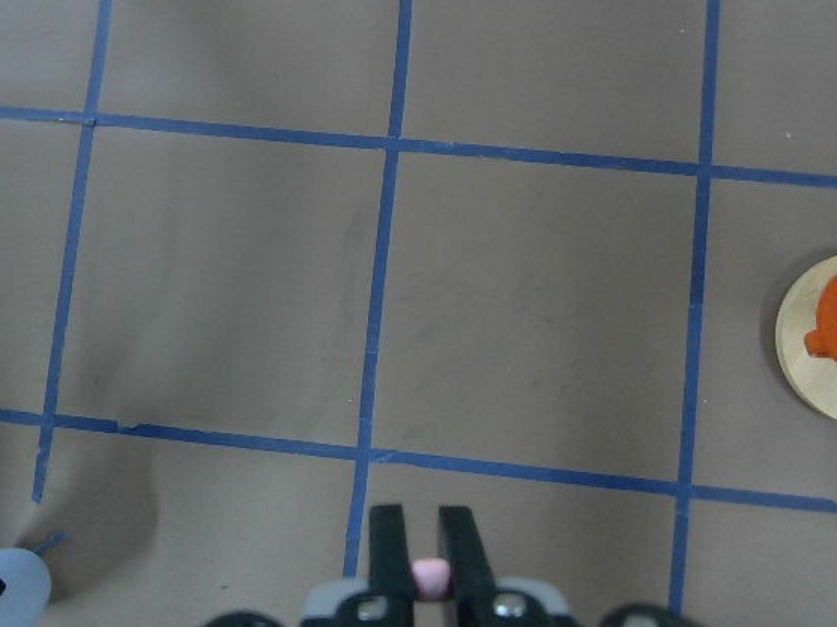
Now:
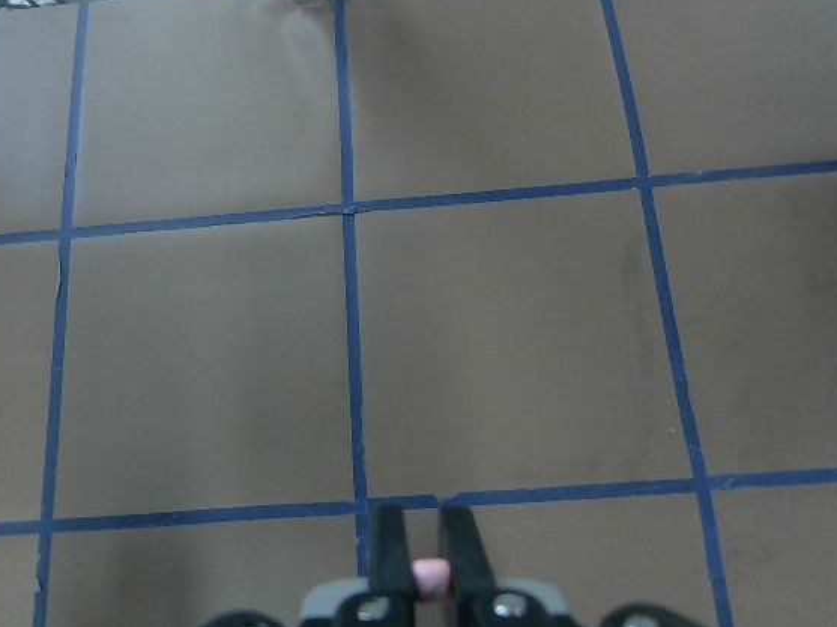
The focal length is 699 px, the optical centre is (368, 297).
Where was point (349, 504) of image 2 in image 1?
[37, 416]
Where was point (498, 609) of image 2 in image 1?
on the gripper
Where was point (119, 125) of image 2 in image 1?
out of view
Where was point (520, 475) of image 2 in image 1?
[199, 417]
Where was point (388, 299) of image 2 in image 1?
[110, 224]
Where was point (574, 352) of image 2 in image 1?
[278, 309]
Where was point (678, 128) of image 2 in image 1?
[444, 91]
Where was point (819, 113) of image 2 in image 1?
[595, 100]
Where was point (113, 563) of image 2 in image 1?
out of view
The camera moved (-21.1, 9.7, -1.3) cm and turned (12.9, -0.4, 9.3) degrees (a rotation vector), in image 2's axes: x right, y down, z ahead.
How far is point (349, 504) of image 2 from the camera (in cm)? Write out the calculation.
In image 1: (37, 416)
Lens distortion: small
With the camera's turn undone = (37, 416) rotated by (-12.9, 0.4, -9.3) degrees = (56, 643)
Shift in x = 56 - 349 = -293 px
Pixels from centre = 56 - 368 = -312 px
Depth = (focal length * move right - pixels from centre * move ahead) / shift = (699 * (-21.1) - (-312) * (-1.3)) / (-293) = (-14748.9 - 405.6) / (-293) = -15154.5 / (-293) = 51.7 cm
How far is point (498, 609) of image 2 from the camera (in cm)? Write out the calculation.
In image 1: it moves with the camera, so can't triangulate
Depth ~ 11.2 cm
